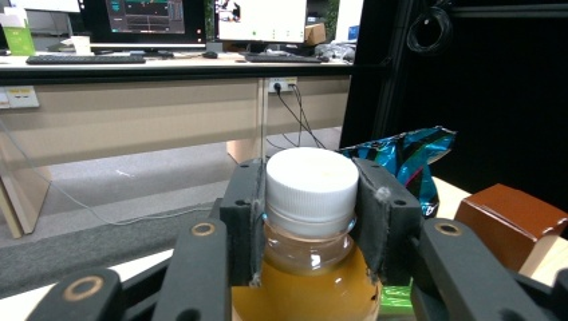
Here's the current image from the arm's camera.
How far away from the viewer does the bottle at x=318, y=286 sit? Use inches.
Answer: Roughly 3.1 inches.
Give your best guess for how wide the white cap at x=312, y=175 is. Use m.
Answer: I'd estimate 0.025 metres.
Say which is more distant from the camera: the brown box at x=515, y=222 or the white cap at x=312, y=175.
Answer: The brown box, by depth.
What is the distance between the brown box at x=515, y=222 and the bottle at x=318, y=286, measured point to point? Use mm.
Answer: ~179 millimetres
